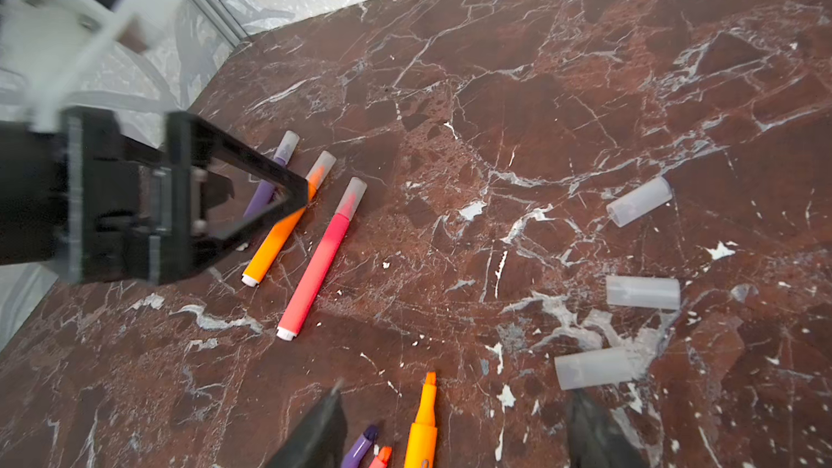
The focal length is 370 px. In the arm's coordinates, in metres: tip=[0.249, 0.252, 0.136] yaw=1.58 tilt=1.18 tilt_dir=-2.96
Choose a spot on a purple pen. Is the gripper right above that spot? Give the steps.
Purple pen: pixel (351, 462)
Going straight down, the gripper lands at: (550, 460)
Gap right in the picture ≈ -0.013 m
Gap up in the picture ≈ -0.013 m
Picture right, in the arm's axes = (cos(yaw), sin(yaw)) = (cos(1.58), sin(1.58)) = (-0.009, 1.000)
Picture up, in the arm's axes = (-sin(yaw), cos(yaw)) = (-1.000, -0.009)
Move = gap right × picture right + gap up × picture up = -0.013 × (-0.009, 1.000) + (-0.013) × (-1.000, -0.009) = (0.013, -0.013) m
Target = tip + move = (0.249, 0.252) + (0.013, -0.013) = (0.262, 0.239) m
Length of the move = √(0.013² + (-0.013)²) = 0.018 m
Lined up (within 0.02 m)? 0.018 < 0.02, so yes
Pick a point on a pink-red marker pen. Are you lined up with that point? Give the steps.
Pink-red marker pen: pixel (292, 320)
Going straight down, the gripper lands at: (550, 460)
Gap right in the picture ≈ -0.174 m
Gap up in the picture ≈ 0.086 m
Picture right, in the arm's axes = (cos(yaw), sin(yaw)) = (cos(1.58), sin(1.58)) = (-0.009, 1.000)
Picture up, in the arm's axes = (-sin(yaw), cos(yaw)) = (-1.000, -0.009)
Move = gap right × picture right + gap up × picture up = -0.174 × (-0.009, 1.000) + 0.086 × (-1.000, -0.009) = (-0.084, -0.175) m
Target = tip + move = (0.249, 0.252) + (-0.084, -0.175) = (0.165, 0.077) m
Length of the move = √((-0.084)² + (-0.175)²) = 0.194 m
Lined up (within 0.02 m)? 0.194 ≥ 0.02, so no
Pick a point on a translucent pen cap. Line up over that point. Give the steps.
Translucent pen cap: pixel (354, 192)
Going straight down, the gripper lands at: (550, 460)
Gap right in the picture ≈ -0.139 m
Gap up in the picture ≈ 0.188 m
Picture right, in the arm's axes = (cos(yaw), sin(yaw)) = (cos(1.58), sin(1.58)) = (-0.009, 1.000)
Picture up, in the arm's axes = (-sin(yaw), cos(yaw)) = (-1.000, -0.009)
Move = gap right × picture right + gap up × picture up = -0.139 × (-0.009, 1.000) + 0.188 × (-1.000, -0.009) = (-0.187, -0.141) m
Target = tip + move = (0.249, 0.252) + (-0.187, -0.141) = (0.062, 0.111) m
Length of the move = √((-0.187)² + (-0.141)²) = 0.234 m
Lined up to begin with (within 0.02 m)? 0.234 ≥ 0.02, so no
